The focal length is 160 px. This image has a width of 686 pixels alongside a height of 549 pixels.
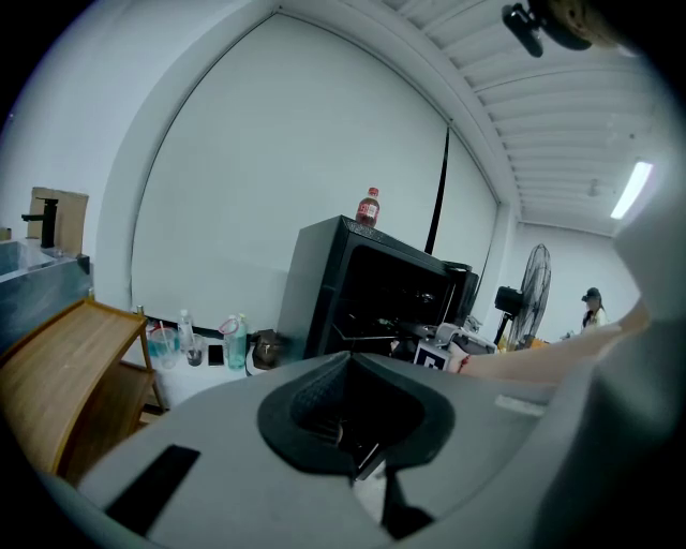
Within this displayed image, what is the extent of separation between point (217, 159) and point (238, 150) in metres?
0.10

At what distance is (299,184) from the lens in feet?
2.28

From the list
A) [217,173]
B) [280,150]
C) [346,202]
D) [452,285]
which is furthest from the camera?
[346,202]

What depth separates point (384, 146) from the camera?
0.86 metres

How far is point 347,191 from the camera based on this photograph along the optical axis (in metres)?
0.81

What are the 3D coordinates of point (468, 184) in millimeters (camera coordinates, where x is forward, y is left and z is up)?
(1408, -1358, 987)

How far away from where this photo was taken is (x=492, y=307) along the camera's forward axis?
1895 mm

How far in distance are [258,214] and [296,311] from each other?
20.62 inches

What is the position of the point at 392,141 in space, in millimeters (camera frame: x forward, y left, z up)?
(874, -309, 881)

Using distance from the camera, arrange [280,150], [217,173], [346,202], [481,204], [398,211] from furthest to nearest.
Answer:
1. [481,204]
2. [398,211]
3. [346,202]
4. [280,150]
5. [217,173]

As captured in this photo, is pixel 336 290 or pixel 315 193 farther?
pixel 315 193

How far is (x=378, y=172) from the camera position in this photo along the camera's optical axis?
87.6cm

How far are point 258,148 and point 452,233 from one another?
160.8 cm

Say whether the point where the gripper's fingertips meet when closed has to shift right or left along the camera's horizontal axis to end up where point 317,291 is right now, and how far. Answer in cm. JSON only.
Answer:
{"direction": "left", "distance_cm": 5.3}

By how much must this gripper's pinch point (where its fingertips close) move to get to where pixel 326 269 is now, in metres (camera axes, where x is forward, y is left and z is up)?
(0.136, 0.038, 0.060)

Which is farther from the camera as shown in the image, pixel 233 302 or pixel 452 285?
pixel 233 302

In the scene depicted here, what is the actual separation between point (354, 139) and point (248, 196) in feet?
2.14

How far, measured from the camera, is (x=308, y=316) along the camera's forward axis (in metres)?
0.28

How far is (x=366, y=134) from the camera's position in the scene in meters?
0.78

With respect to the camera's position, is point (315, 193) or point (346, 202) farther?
point (346, 202)

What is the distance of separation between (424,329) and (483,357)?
122 mm

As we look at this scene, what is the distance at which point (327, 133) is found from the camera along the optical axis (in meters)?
0.69

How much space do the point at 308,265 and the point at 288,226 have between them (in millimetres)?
468

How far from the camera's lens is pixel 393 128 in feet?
2.81

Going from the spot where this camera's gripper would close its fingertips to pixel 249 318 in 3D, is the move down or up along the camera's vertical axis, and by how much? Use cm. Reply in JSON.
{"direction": "down", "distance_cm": 16.5}

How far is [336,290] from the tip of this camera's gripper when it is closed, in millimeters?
149

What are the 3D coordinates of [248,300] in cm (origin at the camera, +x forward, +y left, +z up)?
(68.9, 45.9, -12.6)
